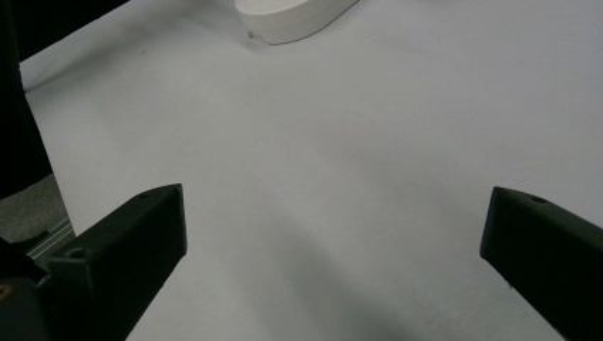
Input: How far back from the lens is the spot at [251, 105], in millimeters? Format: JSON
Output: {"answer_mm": 239}
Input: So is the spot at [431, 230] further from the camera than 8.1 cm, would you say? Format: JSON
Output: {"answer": true}
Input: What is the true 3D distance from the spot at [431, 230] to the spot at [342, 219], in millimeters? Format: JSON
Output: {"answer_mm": 43}
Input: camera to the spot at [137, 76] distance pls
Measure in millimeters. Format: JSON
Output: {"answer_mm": 326}
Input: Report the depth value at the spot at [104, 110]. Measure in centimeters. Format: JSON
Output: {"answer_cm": 30.3}
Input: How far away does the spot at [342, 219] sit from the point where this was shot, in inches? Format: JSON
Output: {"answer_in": 6.4}
